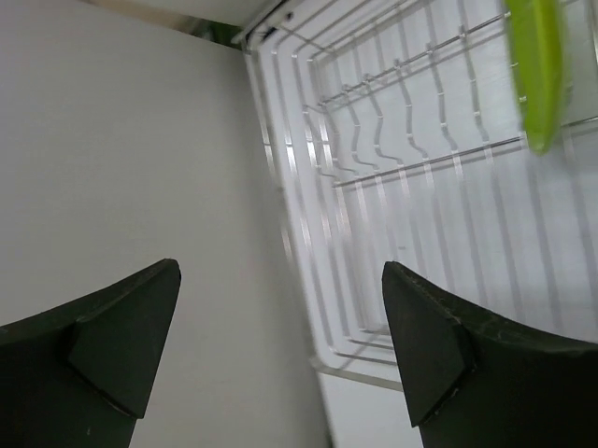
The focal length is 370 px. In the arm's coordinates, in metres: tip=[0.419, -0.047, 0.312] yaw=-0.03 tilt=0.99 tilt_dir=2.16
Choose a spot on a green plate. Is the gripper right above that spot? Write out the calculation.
Green plate: pixel (536, 21)
Spot straight below the gripper: (482, 214)
Gap right in the picture ≈ 0.058 m
Gap up in the picture ≈ 0.126 m
Picture right, in the arm's axes = (cos(yaw), sin(yaw)) = (cos(-0.03), sin(-0.03)) = (1.000, -0.030)
Picture up, in the arm's axes = (-sin(yaw), cos(yaw)) = (0.030, 1.000)
Move = gap right × picture right + gap up × picture up = 0.058 × (1.000, -0.030) + 0.126 × (0.030, 1.000) = (0.062, 0.124) m
New position = tip + move = (0.419, -0.047) + (0.062, 0.124) = (0.481, 0.077) m
Distance to move = √(0.062² + 0.124²) = 0.139 m
Lined up (within 0.02 m)? 0.139 ≥ 0.02, so no
